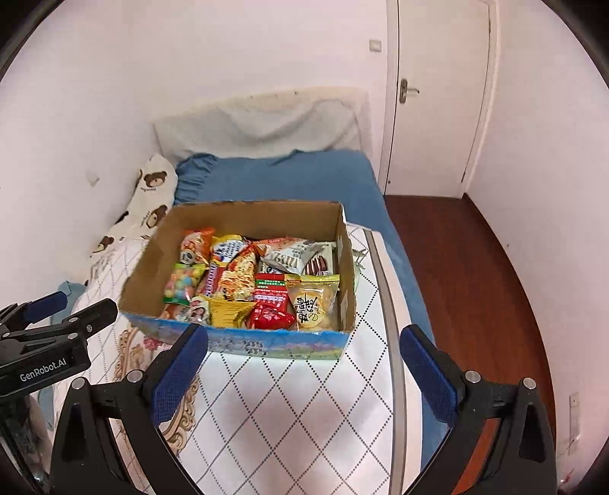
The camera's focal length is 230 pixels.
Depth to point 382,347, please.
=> 32.0 centimetres
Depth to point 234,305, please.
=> 33.9 centimetres
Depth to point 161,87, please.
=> 110.2 centimetres
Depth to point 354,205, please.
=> 109.9 centimetres
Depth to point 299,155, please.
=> 145.8 centimetres
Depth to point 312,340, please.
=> 26.1 centimetres
